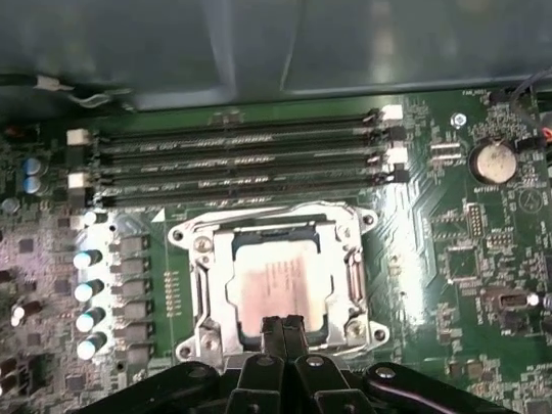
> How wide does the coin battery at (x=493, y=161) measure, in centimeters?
I'd say 2.4 cm.
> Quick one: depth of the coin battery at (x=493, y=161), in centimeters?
I'd say 20.2 cm.
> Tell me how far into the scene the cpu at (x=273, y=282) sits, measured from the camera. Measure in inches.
Estimated at 7.6 in.
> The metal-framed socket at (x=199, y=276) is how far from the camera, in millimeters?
Depth: 196 mm.
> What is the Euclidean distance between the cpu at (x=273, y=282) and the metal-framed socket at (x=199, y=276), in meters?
Estimated: 0.036 m.
